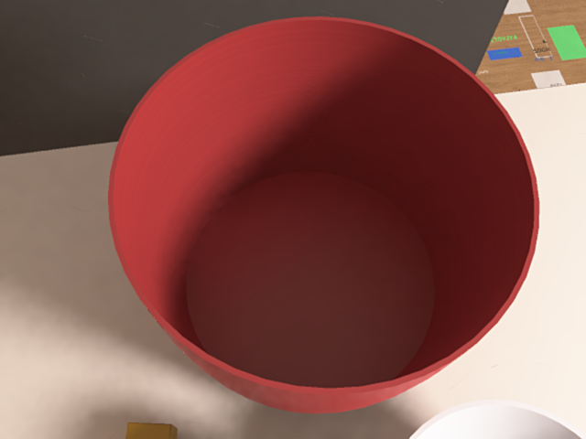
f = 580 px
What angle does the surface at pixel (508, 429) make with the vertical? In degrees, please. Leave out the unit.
28
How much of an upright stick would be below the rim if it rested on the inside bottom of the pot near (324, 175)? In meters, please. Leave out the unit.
0.166
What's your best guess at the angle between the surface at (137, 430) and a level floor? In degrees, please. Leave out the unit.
0
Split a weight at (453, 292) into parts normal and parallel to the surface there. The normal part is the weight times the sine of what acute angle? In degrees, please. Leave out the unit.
9
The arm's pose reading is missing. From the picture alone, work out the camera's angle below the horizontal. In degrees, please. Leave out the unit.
64
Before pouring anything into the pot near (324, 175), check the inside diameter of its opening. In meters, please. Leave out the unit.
0.234
